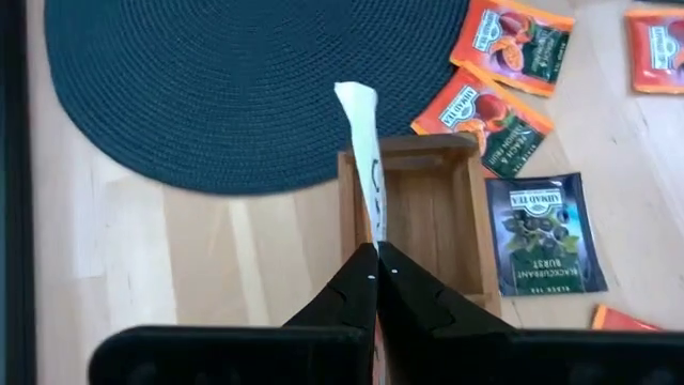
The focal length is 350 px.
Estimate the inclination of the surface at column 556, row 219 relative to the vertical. 86°
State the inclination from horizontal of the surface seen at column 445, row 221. 5°
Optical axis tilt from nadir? 14°
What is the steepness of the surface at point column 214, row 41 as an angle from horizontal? 1°
